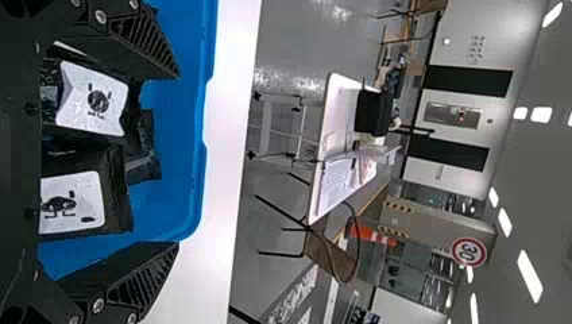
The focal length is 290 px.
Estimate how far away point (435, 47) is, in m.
7.764
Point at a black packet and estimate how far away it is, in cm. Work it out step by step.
Pixel: (87, 205)
Edges: (86, 151), (86, 235)
Apparent size = 235 − 151 = 84 px
Real size ≈ 7.7 cm
Distance = focal length × real size ÷ apparent size = 290 × 7.7 ÷ 84 = 26.6 cm
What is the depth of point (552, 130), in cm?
494.0
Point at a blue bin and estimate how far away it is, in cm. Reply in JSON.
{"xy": [165, 199], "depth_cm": 39.2}
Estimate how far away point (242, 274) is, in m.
2.222
